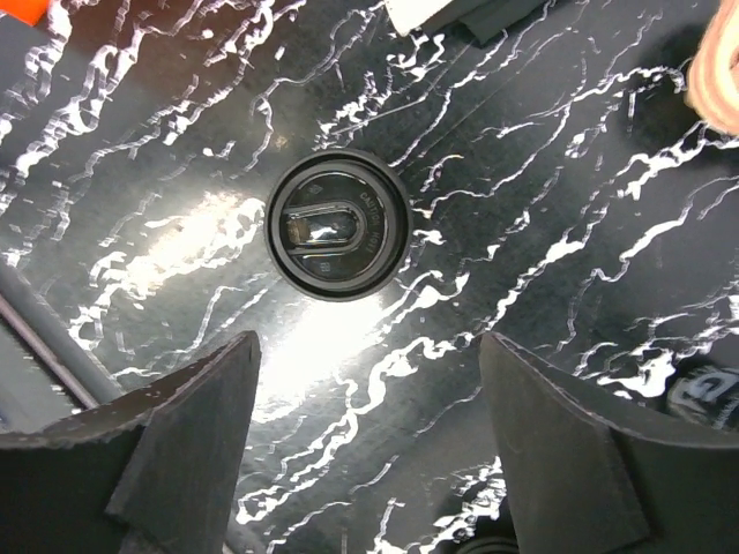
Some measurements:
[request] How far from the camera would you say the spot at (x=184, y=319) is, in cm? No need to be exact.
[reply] Approx. 38 centimetres
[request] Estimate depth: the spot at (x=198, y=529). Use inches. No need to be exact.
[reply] Approx. 4 inches
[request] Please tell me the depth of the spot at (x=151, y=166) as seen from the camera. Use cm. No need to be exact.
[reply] Approx. 37 centimetres
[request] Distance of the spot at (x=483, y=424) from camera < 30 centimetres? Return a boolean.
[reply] False
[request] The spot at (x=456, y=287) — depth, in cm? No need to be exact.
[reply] Approx. 36 centimetres
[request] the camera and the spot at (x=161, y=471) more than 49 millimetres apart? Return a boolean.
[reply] True
